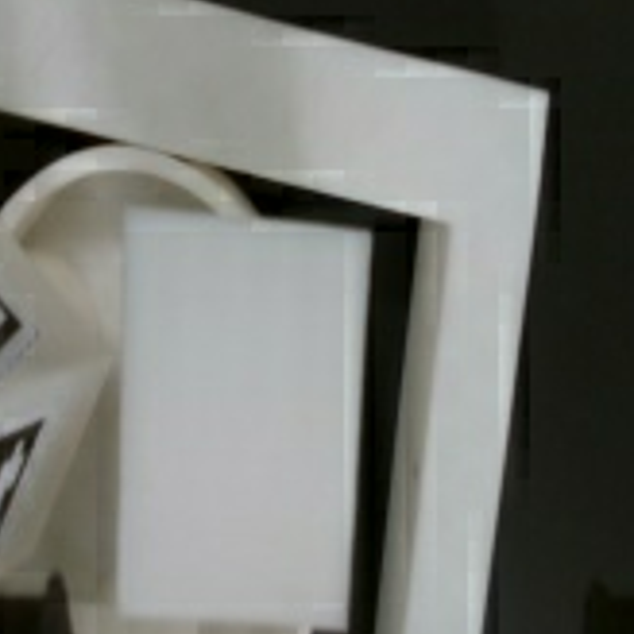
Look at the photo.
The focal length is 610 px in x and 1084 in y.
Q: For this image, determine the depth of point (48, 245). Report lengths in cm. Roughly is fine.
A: 16
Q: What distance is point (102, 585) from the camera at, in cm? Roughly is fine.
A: 17
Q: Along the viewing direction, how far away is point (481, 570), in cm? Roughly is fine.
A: 16
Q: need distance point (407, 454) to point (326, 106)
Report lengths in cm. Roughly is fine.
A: 6
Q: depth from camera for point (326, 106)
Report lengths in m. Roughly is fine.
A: 0.14
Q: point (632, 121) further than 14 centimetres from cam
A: Yes
